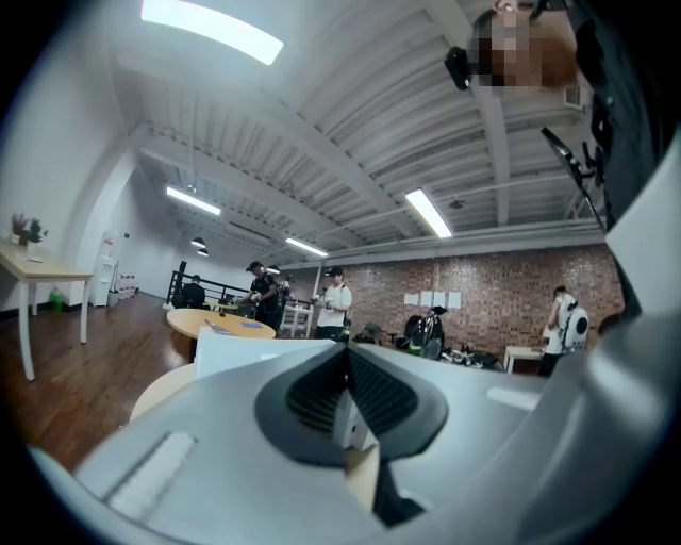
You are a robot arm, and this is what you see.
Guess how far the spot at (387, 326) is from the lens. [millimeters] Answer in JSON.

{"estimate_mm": 3076}

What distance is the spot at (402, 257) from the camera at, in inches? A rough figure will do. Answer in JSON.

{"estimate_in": 128}

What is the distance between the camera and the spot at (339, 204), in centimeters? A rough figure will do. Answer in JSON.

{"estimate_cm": 275}

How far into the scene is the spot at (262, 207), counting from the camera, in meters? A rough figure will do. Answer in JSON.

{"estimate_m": 3.15}

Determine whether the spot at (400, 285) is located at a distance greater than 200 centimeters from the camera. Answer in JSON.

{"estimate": true}

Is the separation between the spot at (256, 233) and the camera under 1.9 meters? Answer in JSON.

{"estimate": false}

